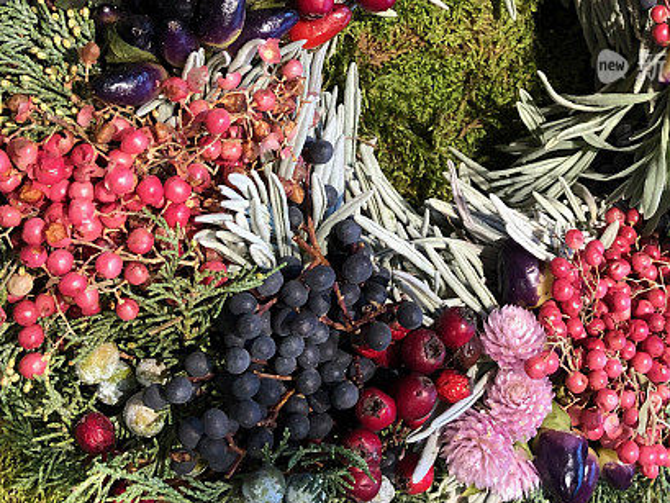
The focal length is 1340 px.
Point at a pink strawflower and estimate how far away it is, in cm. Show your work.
Pixel: (487, 457)
Edge pixels: (448, 426), (529, 492)
Apparent size = √((529 - 448)² + (492 - 426)²) = 104 px
True size ≈ 3.4 cm
Distance from the camera = focal length · true size / apparent size = 1340 · 3.4 / 104 = 43.8 cm
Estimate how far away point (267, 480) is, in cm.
39.9
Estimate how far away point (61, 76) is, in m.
0.400
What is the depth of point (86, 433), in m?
0.406
